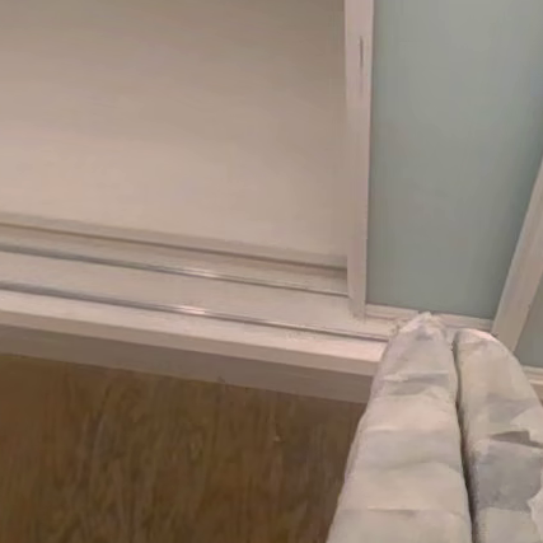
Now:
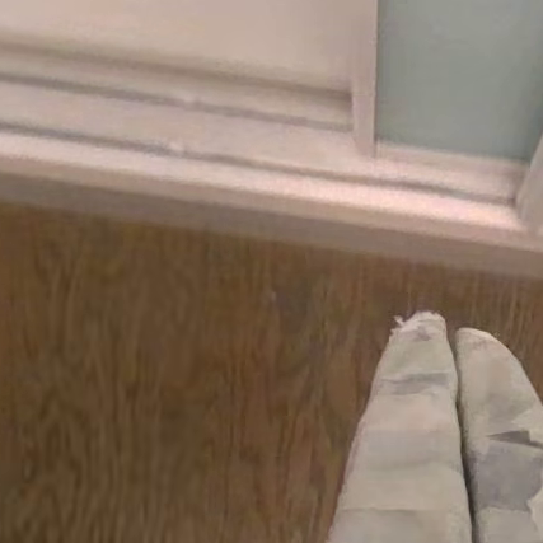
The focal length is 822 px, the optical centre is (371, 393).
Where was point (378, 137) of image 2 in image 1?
[369, 299]
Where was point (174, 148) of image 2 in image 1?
[196, 310]
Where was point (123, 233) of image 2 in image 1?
[147, 384]
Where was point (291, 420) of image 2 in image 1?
out of view
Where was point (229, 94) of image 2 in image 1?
[244, 268]
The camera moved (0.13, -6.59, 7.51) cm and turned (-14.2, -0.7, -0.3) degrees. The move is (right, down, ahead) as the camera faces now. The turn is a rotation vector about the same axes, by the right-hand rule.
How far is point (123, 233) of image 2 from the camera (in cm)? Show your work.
Match in image 1: (147, 384)
Lens distortion: small
Corrected for the turn = (147, 384) rotated by (14.2, 0.7, 0.3) degrees = (151, 175)
Shift in y = 175 - 233 = -58 px
Pixels from centre = 175 - 393 = -218 px
Depth = (focal length * move down - pixels from centre * move ahead) / shift = (822 * (-6.59) - (-218) * 7.51) / (-58) = (-5416.98 - (-1637.18)) / (-58) = -3779.8 / (-58) = 65.2 cm
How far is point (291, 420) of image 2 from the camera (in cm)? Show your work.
Match in image 1: out of view, so can't triangulate
Depth by eye: about 63.4 cm
